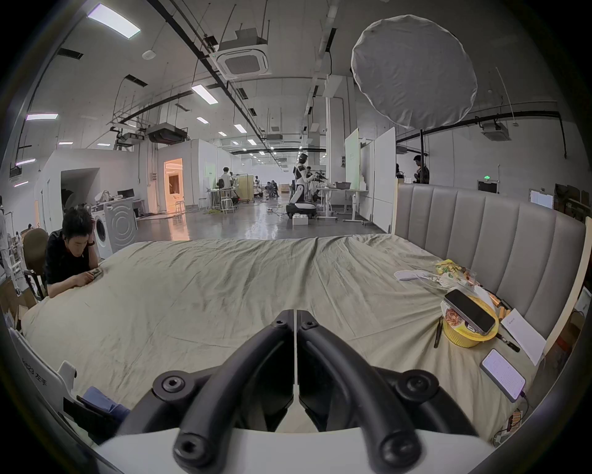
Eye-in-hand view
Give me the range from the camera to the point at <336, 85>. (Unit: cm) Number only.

315.0

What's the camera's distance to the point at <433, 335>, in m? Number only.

0.292

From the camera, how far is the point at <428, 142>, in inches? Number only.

245.4

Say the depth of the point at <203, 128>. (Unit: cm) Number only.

603.9

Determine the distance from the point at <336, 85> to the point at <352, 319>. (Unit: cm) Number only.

487.6

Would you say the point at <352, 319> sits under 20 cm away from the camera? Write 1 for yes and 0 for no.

0

